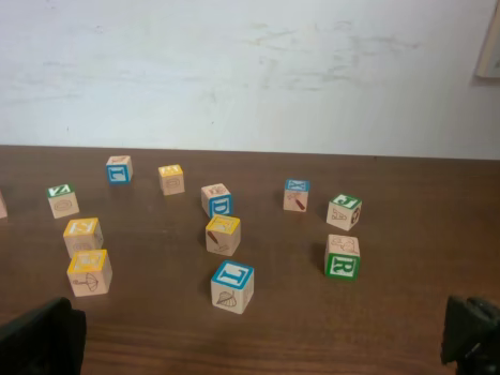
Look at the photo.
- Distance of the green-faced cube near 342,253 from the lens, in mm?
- 339 mm
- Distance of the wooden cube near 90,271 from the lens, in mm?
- 315 mm
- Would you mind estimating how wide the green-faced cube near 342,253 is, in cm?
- 3.2 cm
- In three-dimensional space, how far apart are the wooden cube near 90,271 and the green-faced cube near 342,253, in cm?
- 23.7 cm
